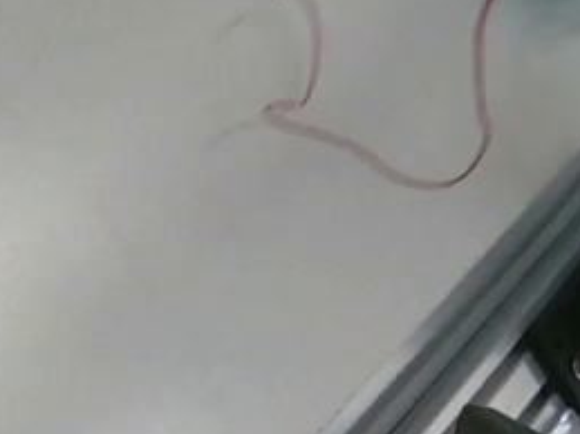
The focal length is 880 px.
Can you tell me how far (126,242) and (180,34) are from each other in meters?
0.105

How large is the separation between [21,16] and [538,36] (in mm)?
328

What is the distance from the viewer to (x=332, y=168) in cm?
45.0

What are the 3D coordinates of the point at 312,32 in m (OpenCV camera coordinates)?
(0.008, -0.093, 0.462)

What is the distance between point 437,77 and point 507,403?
18.5 centimetres

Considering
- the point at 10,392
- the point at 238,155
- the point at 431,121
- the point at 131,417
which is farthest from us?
the point at 431,121

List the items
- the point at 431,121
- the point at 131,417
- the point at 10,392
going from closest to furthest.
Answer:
the point at 10,392 → the point at 131,417 → the point at 431,121

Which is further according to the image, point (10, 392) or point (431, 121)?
point (431, 121)

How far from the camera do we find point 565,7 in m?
0.586

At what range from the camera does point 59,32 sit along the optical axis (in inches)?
15.00

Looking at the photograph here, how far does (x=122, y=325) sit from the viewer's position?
36.7cm

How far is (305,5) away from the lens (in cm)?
46.3

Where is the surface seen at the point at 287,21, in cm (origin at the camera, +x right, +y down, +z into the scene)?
(-0.4, -9.7, 45.4)

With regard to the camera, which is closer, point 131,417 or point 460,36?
point 131,417

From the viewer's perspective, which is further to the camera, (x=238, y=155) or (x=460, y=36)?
(x=460, y=36)

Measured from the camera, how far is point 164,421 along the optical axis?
0.369 meters

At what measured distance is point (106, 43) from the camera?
393 millimetres

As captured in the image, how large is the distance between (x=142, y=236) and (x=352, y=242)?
11.7 centimetres

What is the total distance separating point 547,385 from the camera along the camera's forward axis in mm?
502

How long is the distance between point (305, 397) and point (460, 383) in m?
0.099

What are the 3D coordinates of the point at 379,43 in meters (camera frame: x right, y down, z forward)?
(0.045, -0.091, 0.487)

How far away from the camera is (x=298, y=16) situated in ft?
1.504

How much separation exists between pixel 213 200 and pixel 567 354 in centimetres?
23.0
